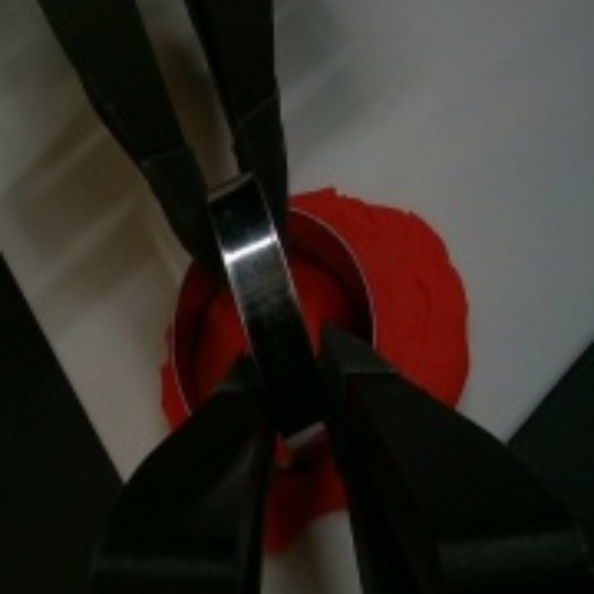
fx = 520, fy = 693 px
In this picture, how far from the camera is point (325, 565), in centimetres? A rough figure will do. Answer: About 14 cm from the camera.
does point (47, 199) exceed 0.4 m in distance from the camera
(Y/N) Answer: N
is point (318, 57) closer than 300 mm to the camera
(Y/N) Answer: Y
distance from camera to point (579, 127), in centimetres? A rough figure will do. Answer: Roughly 17 cm.
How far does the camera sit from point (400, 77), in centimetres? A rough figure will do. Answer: I'd say 18 cm.
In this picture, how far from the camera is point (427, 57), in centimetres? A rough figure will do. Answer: Looks like 18 cm.
